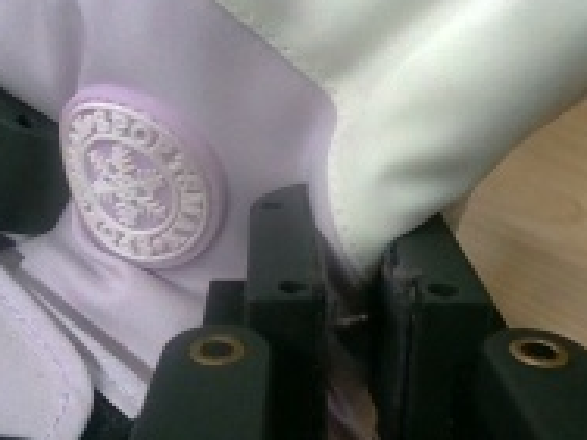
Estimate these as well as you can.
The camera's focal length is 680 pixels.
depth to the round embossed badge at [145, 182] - 4.0 in.
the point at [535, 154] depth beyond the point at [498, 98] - 6.8 in.
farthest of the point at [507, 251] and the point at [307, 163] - The point at [507, 251].
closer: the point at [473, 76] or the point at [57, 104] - The point at [473, 76].
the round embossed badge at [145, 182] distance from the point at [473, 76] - 1.9 in.
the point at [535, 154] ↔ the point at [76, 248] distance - 7.6 in.
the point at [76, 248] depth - 4.5 in.
